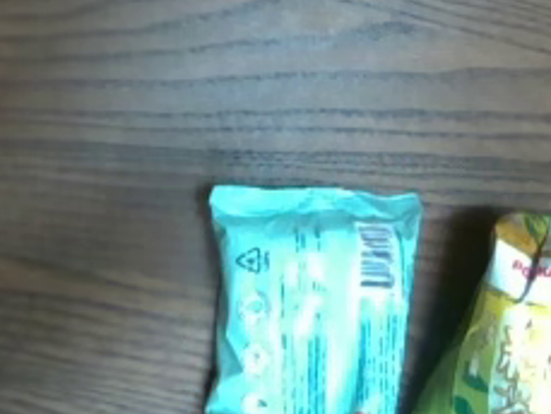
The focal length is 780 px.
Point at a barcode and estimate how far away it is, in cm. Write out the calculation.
Position in the image: (374, 234)
Endpoints: (377, 225), (377, 287)
Apparent size = 287 − 225 = 62 px
Real size ≈ 2.3 cm
Distance from the camera = focal length × real size ÷ apparent size = 780 × 2.3 ÷ 62 = 28.9 cm
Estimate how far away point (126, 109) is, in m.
0.30
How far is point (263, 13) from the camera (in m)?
0.31
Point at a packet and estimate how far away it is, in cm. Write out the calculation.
Position in the image: (316, 244)
Endpoints: (216, 356), (401, 369)
Apparent size = √((401 − 216)² + (369 − 356)²) = 185 px
Real size ≈ 6.9 cm
Distance from the camera = focal length × real size ÷ apparent size = 780 × 6.9 ÷ 185 = 29.1 cm
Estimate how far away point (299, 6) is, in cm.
30.9
